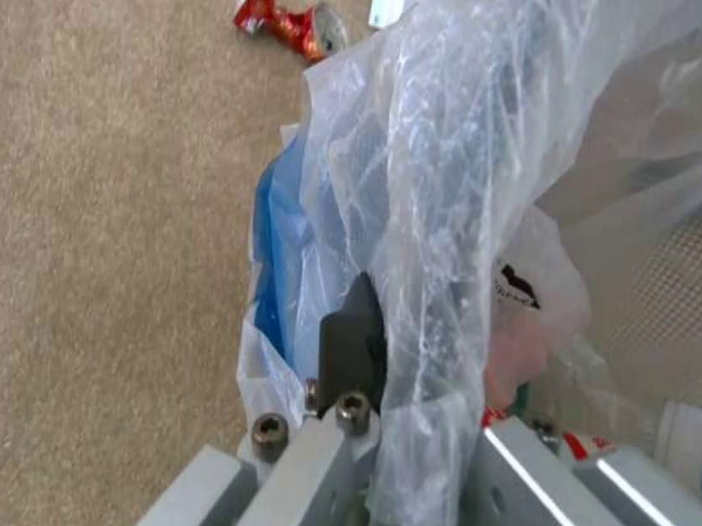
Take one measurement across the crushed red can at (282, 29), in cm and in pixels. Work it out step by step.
True size ≈ 12.2 cm
Opposite edges: (238, 26), (346, 34)
Size in pixels = sqrt((346 - 238)^2 + (34 - 26)^2) = 108 px
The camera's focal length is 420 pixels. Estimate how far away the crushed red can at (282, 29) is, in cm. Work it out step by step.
Distance = focal length * true size / size in pixels = 420 * 12.2 / 108 = 47.4 cm
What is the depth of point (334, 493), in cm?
8.5
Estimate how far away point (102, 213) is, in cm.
36.7
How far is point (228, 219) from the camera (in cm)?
39.6
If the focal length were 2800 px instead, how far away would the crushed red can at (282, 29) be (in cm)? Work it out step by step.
Distance = focal length * true size / size in pixels = 2800 * 12.2 / 108 = 316.3 cm
